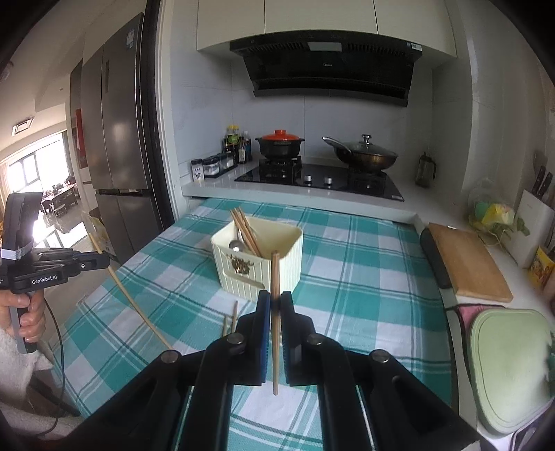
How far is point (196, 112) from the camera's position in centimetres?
91.2

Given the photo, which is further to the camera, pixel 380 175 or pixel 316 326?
pixel 380 175

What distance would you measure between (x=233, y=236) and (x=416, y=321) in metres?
0.450

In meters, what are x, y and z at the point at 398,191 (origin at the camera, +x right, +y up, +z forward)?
(0.574, 0.222, 0.839)

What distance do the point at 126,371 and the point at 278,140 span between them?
1.022 meters

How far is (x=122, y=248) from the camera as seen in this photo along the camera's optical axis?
141.8 centimetres

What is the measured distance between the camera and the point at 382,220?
72.0cm

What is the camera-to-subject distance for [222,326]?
38.1 cm

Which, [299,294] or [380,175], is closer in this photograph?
[299,294]

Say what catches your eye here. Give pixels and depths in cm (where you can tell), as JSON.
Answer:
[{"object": "fridge", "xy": [114, 139], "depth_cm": 87.5}, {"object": "cream utensil holder", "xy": [257, 261], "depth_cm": 36.5}, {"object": "spoon", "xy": [238, 245]}, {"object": "green board", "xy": [510, 368]}, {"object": "wooden cutting board", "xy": [468, 264]}]

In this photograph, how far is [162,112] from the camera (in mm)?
706

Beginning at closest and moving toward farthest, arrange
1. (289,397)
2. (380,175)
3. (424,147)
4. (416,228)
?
(289,397)
(416,228)
(380,175)
(424,147)

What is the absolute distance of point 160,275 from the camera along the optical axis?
1.651 feet

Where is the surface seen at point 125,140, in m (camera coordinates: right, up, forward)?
(-0.797, 0.537, 0.852)

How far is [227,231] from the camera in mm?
458

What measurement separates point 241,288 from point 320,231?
1.145ft

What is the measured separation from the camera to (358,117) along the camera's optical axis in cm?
102.9

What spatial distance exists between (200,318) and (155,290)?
157mm
